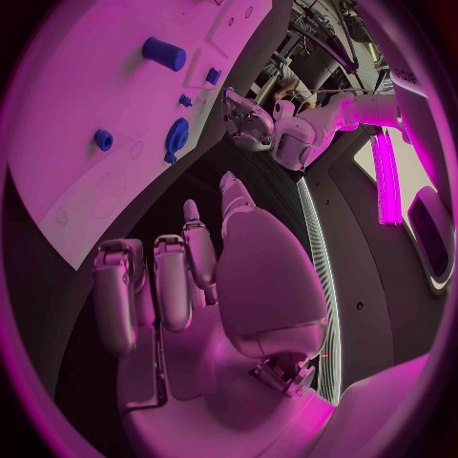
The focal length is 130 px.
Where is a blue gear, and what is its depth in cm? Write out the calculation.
Position in the image: (176, 137)
Edge pixels: (165, 161), (185, 120)
Size in the image = √((185 − 165)² + (161 − 120)²) = 46 px
Physical size ≈ 7.6 cm
Distance from the camera = focal length × physical size ÷ size in the image = 130 × 7.6 ÷ 46 = 21.5 cm
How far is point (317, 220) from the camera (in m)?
1.576
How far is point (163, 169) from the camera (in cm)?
25.3
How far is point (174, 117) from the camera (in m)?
0.174
